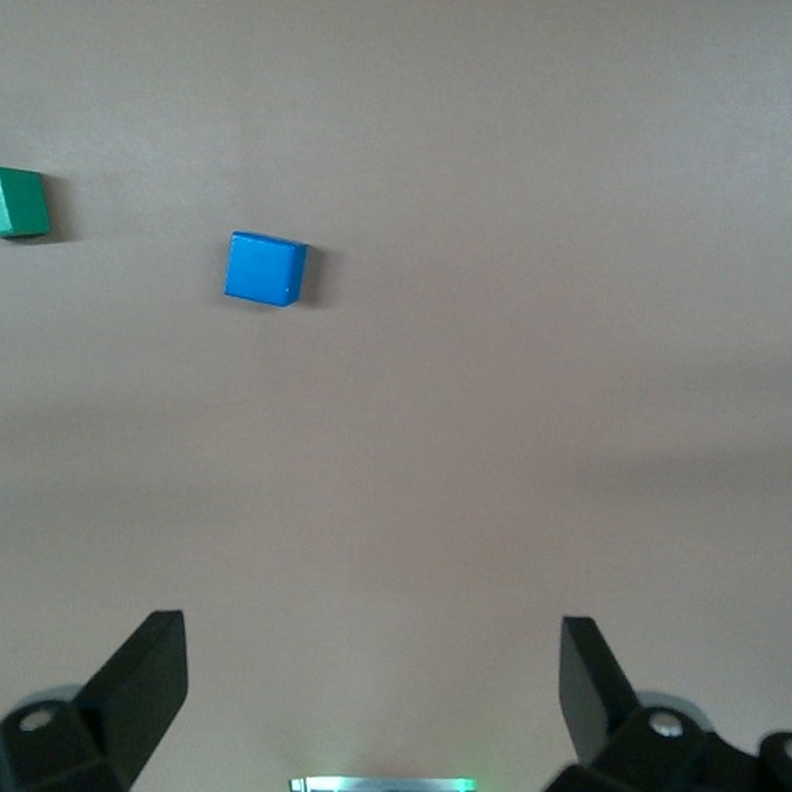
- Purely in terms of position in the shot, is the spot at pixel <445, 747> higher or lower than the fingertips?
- lower
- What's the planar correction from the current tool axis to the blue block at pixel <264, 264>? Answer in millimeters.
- left: 107 mm and up: 124 mm
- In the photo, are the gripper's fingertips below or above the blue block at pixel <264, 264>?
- below
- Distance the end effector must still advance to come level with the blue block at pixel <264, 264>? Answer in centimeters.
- 34.7 cm
